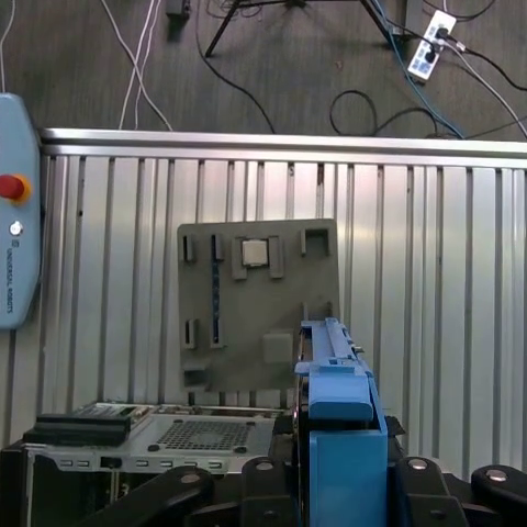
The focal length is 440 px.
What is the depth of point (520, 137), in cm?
145.1
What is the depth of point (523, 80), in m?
1.463
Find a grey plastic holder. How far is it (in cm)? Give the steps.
Pixel: (255, 279)
Endpoints: (256, 222), (262, 387)
Size in pixels = sqrt((262 - 256)^2 + (387 - 222)^2) = 165 px
Actual size: about 21.4 cm
Depth = focal length * actual size / size in pixels = 440 * 21.4 / 165 = 57.1 cm
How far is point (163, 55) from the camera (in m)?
1.451
